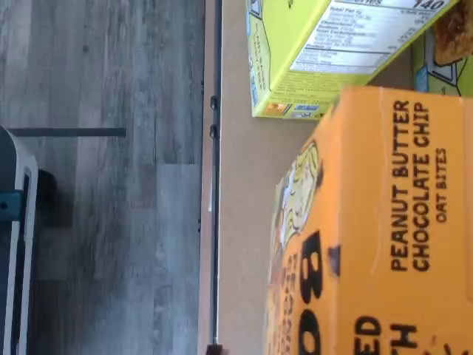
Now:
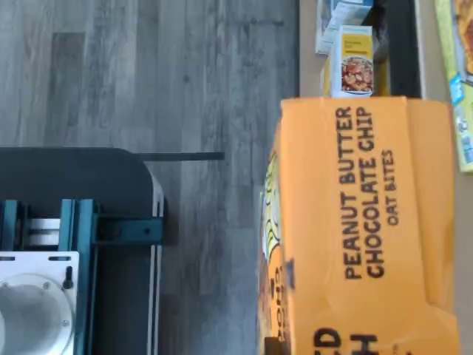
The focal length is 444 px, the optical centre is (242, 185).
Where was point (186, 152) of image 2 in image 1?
[84, 128]
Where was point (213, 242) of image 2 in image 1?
[111, 224]
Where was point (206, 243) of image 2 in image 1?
[103, 225]
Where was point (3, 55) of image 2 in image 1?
out of view
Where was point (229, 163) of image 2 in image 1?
[131, 140]
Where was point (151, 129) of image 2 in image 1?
[45, 101]
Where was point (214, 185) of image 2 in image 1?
[114, 163]
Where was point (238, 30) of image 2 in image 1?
[143, 0]
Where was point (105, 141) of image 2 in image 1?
out of view
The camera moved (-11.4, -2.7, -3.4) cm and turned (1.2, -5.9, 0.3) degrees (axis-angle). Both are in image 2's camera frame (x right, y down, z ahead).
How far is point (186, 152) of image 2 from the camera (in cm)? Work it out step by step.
Match in image 1: (84, 128)
Lens distortion: small
Corrected for the turn = (84, 128) rotated by (-1.2, 5.9, -0.3) degrees = (134, 140)
Parallax in x = 134 - 186 = -52 px
Pixels from centre = 134 - 242 = -108 px
Depth = (focal length · move right - pixels from centre · move ahead) / parallax = (444 · (-11.4) - (-108) · (-3.4)) / (-52) = (-5061.6 - 367.2) / (-52) = -5428.8 / (-52) = 104.4 cm
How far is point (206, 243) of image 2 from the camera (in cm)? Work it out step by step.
Match in image 1: (103, 225)
Lens distortion: small
Corrected for the turn = (103, 225) rotated by (-1.2, 5.9, -0.3) degrees = (152, 234)
Parallax in x = 152 - 206 = -54 px
Pixels from centre = 152 - 242 = -90 px
Depth = (focal length · move right - pixels from centre · move ahead) / parallax = (444 · (-11.4) - (-90) · (-3.4)) / (-54) = (-5061.6 - 306) / (-54) = -5367.6 / (-54) = 99.4 cm
